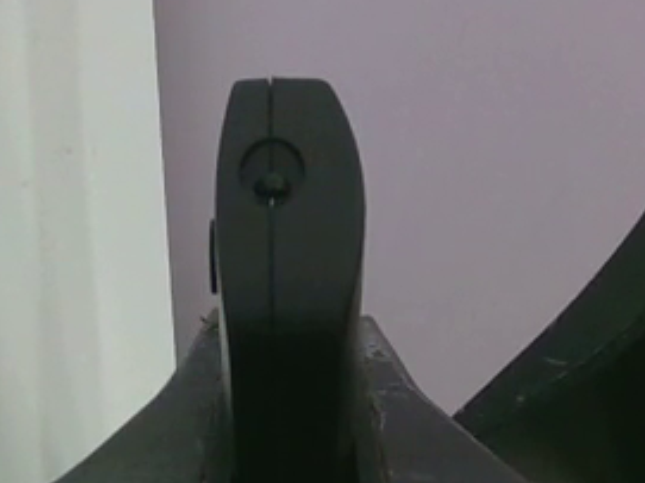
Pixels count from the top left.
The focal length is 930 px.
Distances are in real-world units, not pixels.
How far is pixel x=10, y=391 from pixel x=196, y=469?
0.330m

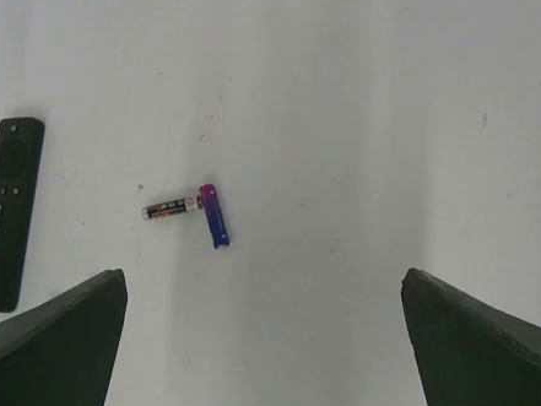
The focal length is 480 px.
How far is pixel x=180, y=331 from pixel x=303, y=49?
0.202m

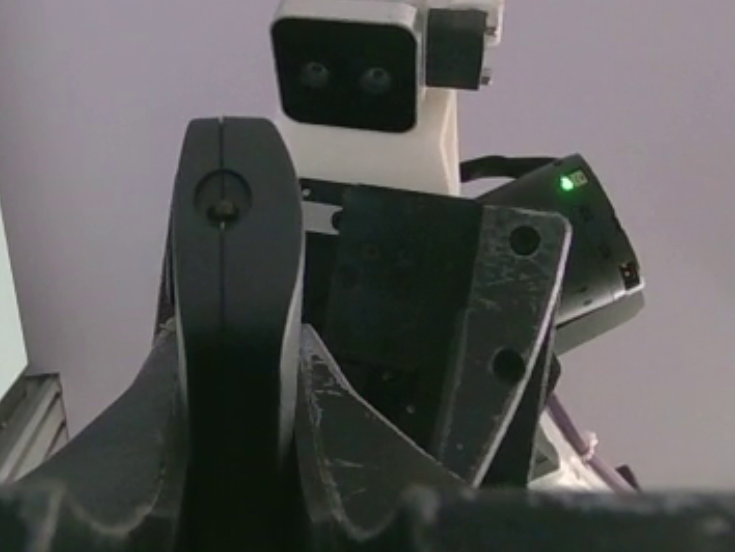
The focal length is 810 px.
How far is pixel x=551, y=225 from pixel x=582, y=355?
0.651m

